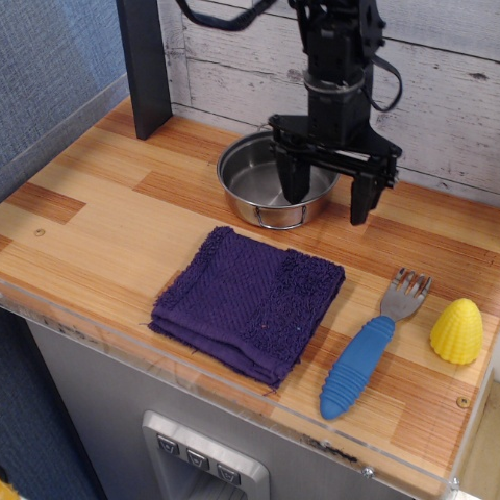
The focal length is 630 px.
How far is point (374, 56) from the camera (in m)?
0.413
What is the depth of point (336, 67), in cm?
40.2
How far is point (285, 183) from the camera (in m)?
0.487
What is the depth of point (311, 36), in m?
0.397
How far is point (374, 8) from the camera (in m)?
0.385
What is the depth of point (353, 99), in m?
0.426
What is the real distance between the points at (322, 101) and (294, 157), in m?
0.058
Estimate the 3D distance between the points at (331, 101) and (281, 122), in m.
0.056
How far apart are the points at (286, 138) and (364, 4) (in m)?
0.126
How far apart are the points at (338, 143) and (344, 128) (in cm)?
1.2
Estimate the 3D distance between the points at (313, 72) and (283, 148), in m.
0.070
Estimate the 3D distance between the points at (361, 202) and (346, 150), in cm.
4.1
